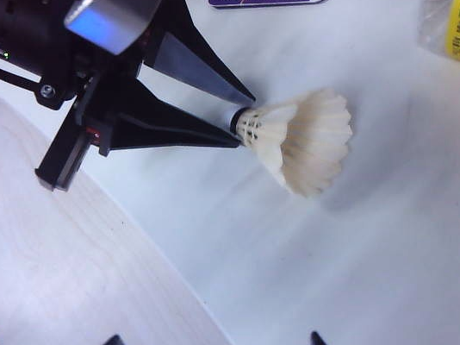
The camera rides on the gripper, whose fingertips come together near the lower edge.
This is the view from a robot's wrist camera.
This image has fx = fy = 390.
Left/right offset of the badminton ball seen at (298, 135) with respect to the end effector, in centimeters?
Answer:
right: 3.1
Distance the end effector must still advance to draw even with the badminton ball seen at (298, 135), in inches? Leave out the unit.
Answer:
6.3
